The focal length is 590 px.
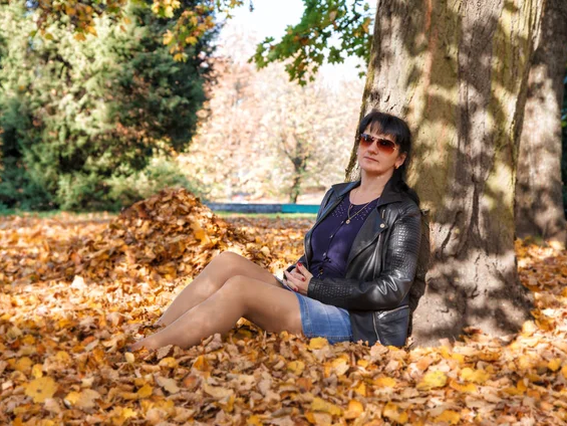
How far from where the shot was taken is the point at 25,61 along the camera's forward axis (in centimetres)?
1568

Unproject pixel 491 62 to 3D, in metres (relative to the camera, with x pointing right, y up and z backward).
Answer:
(1.30, 0.94, -3.71)

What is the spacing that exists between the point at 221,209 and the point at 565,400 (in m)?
17.2

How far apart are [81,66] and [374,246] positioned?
1371 cm

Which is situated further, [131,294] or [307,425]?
[131,294]

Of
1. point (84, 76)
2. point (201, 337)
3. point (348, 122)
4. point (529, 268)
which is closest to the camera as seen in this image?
point (201, 337)

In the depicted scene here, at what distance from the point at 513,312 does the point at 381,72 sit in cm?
179

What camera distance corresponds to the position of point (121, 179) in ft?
52.3

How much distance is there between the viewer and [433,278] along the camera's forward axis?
3.78 m

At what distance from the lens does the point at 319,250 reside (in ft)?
12.4

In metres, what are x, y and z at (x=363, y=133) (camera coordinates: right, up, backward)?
(0.50, 0.49, -3.67)

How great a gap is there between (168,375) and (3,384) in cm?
86

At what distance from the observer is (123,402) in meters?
2.93

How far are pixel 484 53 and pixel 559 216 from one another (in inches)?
209

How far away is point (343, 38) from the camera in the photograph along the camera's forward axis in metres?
10.9

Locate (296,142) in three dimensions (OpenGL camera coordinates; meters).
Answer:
(0.60, 3.23, -27.03)

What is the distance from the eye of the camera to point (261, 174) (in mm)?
31532

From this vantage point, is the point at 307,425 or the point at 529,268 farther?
the point at 529,268

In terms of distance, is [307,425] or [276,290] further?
[276,290]

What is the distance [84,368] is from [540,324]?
2926 mm

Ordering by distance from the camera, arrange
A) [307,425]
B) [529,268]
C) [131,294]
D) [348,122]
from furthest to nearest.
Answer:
[348,122] → [529,268] → [131,294] → [307,425]

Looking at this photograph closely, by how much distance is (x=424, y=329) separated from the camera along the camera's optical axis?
374cm

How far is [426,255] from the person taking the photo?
12.4 ft
